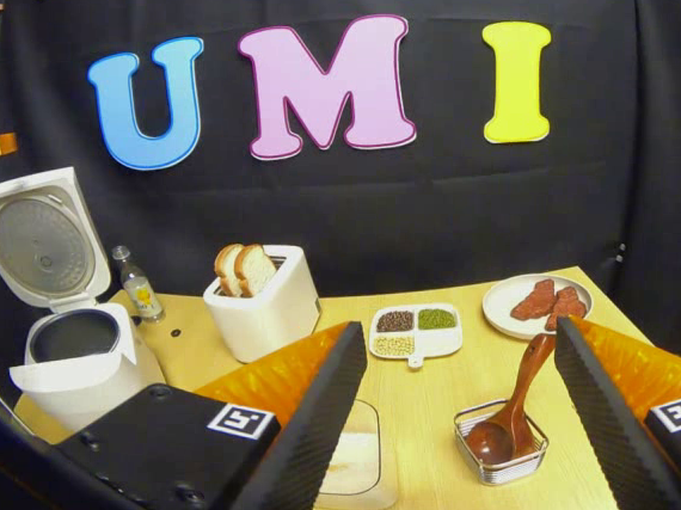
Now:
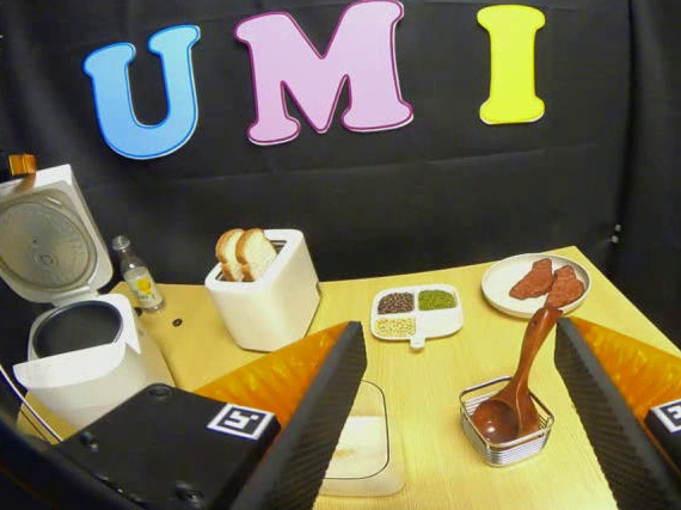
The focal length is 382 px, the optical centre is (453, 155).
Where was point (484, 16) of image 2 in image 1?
[489, 33]
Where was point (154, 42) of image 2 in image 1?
[158, 53]
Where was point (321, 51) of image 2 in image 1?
[325, 67]
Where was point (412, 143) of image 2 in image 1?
[415, 162]
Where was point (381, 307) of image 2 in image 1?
[380, 325]
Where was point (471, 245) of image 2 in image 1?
[473, 264]
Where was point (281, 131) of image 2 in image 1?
[283, 147]
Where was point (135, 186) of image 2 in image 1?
[138, 198]
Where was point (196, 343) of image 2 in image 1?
[194, 354]
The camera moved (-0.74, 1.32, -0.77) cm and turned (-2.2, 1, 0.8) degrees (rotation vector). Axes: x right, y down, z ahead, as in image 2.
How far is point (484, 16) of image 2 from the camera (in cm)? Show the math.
Match in image 1: (489, 33)
Lens distortion: too large to triangulate
Depth by eye ≈ 79.9 cm
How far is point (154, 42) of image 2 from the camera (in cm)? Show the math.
Match in image 1: (158, 53)
Lens distortion: too large to triangulate
Depth by eye ≈ 62.3 cm
